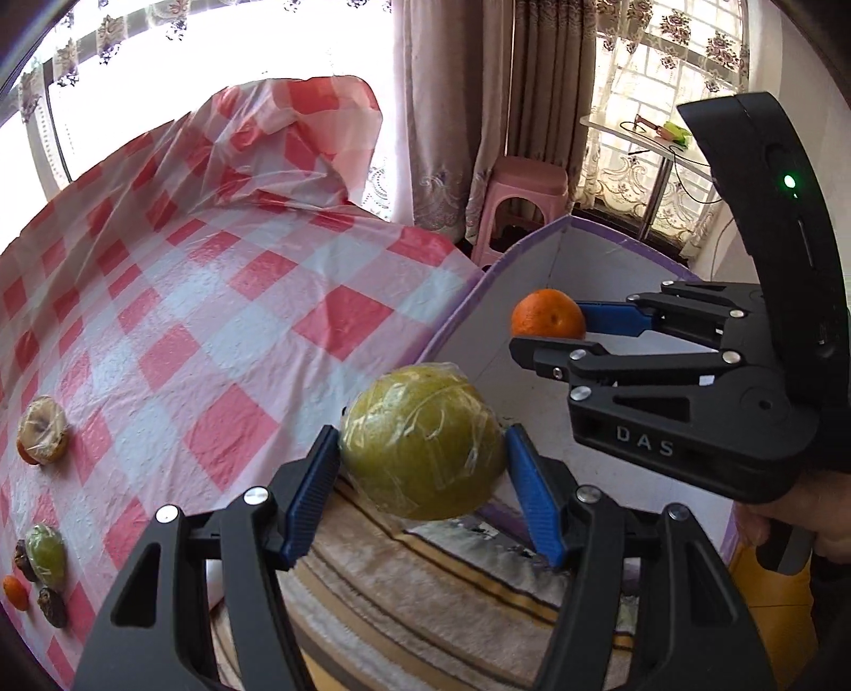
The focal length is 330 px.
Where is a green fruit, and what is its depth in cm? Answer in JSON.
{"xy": [420, 442], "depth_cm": 9.5}
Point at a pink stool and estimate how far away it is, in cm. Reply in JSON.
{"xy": [539, 183], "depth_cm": 94.7}
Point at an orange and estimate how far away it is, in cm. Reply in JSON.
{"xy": [545, 313], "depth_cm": 15.6}
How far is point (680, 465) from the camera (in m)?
0.067
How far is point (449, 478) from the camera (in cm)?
9.4
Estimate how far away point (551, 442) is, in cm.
28.0
